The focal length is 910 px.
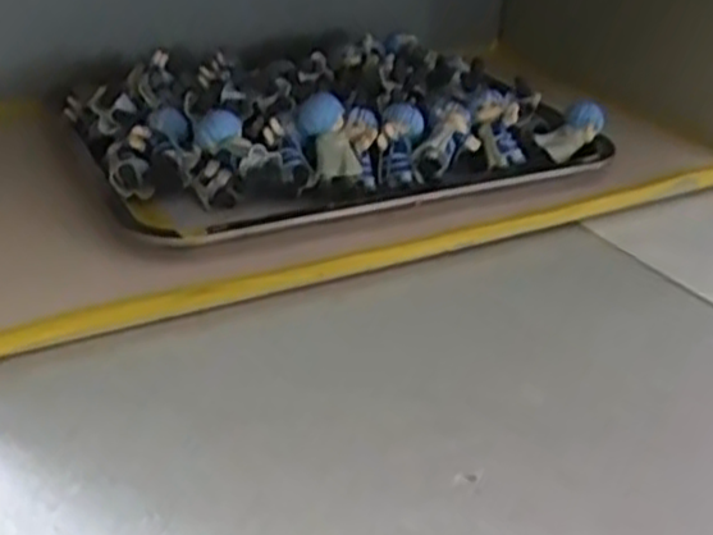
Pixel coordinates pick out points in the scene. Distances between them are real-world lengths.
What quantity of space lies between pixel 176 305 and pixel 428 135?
0.212 meters

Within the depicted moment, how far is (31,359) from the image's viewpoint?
0.437 m

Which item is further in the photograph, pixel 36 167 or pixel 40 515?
pixel 36 167

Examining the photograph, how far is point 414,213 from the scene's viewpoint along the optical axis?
1.822ft

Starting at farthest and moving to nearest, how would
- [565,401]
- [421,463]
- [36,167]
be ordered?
[36,167] → [565,401] → [421,463]

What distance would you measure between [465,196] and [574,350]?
0.429ft

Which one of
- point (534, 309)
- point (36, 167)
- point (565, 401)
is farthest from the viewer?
point (36, 167)

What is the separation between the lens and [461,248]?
0.550m

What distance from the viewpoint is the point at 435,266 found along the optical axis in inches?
20.86

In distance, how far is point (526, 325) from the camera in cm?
49.5

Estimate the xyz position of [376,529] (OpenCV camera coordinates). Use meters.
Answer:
(0.008, 0.103, 0.360)

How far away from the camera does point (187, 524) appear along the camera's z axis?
13.88 inches

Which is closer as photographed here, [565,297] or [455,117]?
[565,297]

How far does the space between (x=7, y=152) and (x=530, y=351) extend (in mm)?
361

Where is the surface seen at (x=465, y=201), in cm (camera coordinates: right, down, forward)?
(6.7, -4.1, 56.7)

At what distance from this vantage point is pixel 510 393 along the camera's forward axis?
1.445ft

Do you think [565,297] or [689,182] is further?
[689,182]

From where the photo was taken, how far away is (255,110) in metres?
0.593

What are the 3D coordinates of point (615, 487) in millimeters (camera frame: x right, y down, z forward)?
(109, 92, 388)

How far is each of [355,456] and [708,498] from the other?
5.79 inches

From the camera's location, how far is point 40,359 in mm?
437

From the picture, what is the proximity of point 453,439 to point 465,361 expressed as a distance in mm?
63

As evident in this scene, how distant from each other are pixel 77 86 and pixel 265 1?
0.180m
